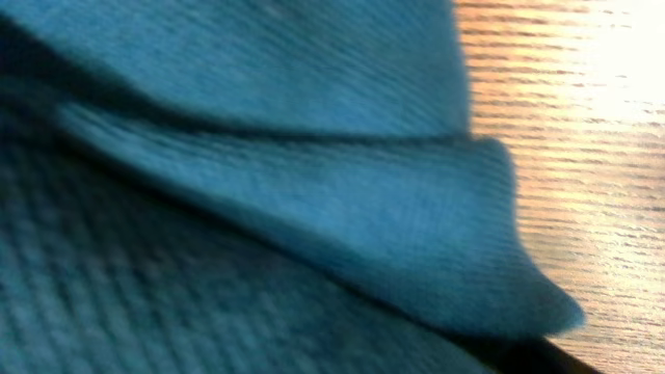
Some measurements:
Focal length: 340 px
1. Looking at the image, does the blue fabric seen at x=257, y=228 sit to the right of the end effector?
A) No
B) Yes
A)
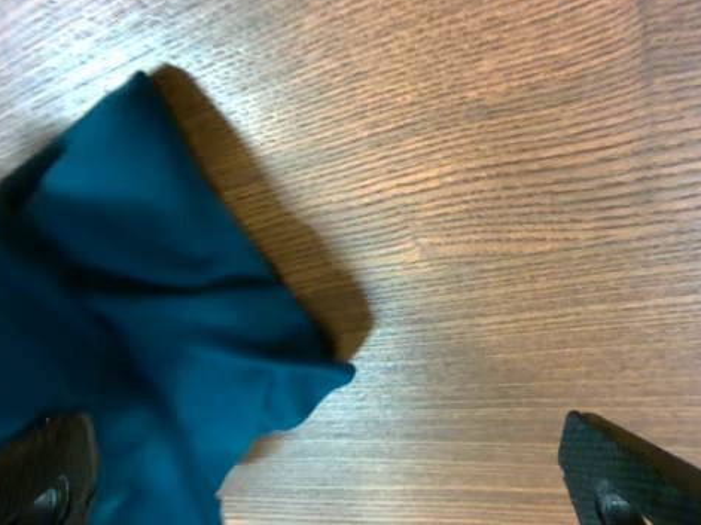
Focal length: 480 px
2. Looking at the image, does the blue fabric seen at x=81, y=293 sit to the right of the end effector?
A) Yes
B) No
B)
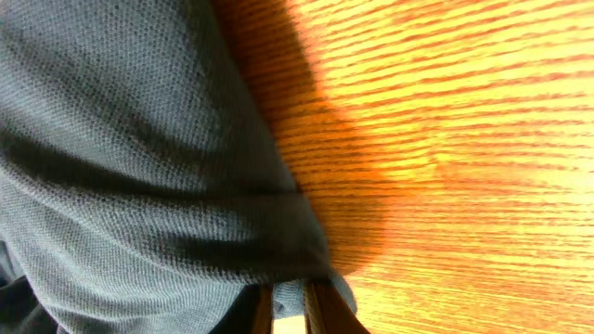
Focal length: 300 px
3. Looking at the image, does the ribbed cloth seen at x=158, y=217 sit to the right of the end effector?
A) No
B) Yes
A)
